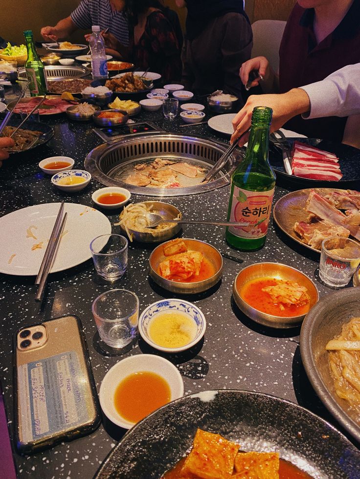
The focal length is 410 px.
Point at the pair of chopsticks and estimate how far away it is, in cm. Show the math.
Pixel: (50, 253)
Edges: (36, 300), (63, 202)
Apparent span = sqrt((63 - 36)^2 + (300 - 202)^2) = 102 px
Actual span ≈ 13.6 cm
Depth = focal length * actual span / apparent span = 410 * 13.6 / 102 = 54.7 cm
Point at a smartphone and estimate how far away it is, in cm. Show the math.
Pixel: (52, 385)
Edges: (49, 446), (56, 318)
Apparent span = sqrt((56 - 49)^2 + (446 - 318)^2) = 128 px
Actual span ≈ 12.6 cm
Depth = focal length * actual span / apparent span = 410 * 12.6 / 128 = 40.4 cm
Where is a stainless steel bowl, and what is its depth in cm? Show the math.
Pixel: (272, 273)
Edges: (233, 285), (318, 299)
Apparent span = sqrt((318 - 233)^2 + (299 - 285)^2) = 86 px
Actual span ≈ 10.7 cm
Depth = focal length * actual span / apparent span = 410 * 10.7 / 86 = 51.0 cm
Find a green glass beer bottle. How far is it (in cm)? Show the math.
Pixel: (252, 187)
Edges: (244, 250), (263, 106)
Apparent span = sqrt((263 - 244)^2 + (250 - 106)^2) = 145 px
Actual span ≈ 19.8 cm
Depth = focal length * actual span / apparent span = 410 * 19.8 / 145 = 56.0 cm
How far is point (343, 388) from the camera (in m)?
0.403
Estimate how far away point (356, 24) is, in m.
0.878
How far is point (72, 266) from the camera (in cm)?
53.5
